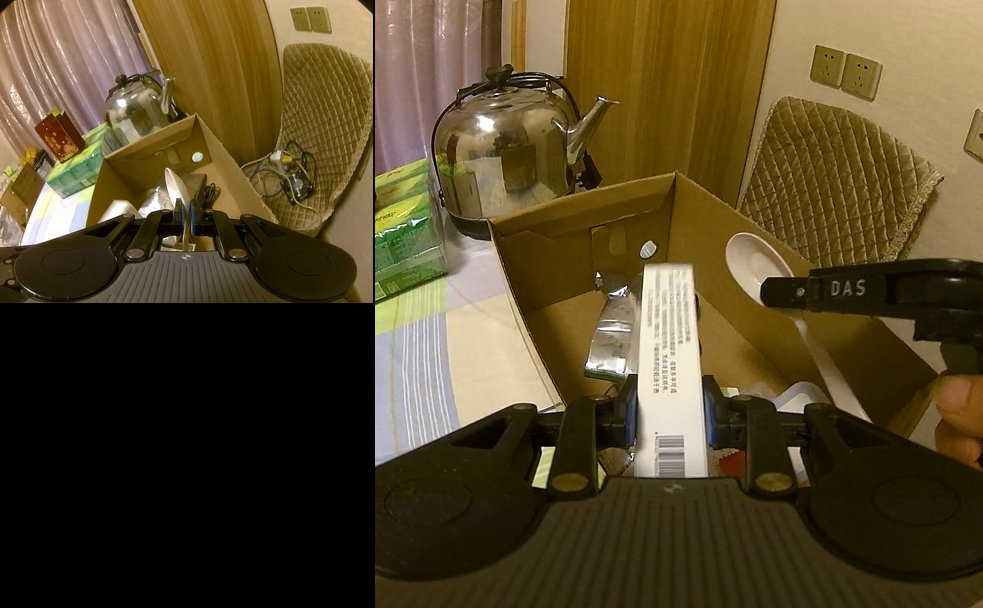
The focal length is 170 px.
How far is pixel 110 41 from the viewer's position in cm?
103.3

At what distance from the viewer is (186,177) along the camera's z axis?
346 mm

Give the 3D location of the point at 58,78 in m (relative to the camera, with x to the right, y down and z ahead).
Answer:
(-1.066, -0.695, 1.046)

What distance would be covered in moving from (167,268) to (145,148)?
302mm

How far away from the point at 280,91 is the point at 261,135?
24.5 cm

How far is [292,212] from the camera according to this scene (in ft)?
1.754

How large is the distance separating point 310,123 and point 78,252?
0.674 m

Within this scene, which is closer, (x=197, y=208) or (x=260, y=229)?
(x=260, y=229)

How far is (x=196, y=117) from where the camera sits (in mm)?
325

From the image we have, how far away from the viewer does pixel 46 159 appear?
1290 mm

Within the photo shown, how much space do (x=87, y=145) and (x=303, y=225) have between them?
0.790 metres

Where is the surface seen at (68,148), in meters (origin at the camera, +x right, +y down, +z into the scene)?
(-0.380, -0.042, 0.473)

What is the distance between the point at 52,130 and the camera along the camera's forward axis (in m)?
0.420

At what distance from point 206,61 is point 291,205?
2.029ft

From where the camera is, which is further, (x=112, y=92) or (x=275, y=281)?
(x=112, y=92)

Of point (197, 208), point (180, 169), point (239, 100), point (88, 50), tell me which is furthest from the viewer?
point (88, 50)

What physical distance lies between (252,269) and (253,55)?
2.406 feet

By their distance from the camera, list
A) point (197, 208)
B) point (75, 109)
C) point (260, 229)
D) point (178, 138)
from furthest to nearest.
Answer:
point (75, 109), point (178, 138), point (197, 208), point (260, 229)

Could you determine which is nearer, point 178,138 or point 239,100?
point 178,138

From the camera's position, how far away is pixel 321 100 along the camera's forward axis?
0.401 m

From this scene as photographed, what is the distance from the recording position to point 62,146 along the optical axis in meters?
0.462

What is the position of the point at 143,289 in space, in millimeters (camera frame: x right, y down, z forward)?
(-12, 36, 39)

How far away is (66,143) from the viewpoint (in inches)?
18.18
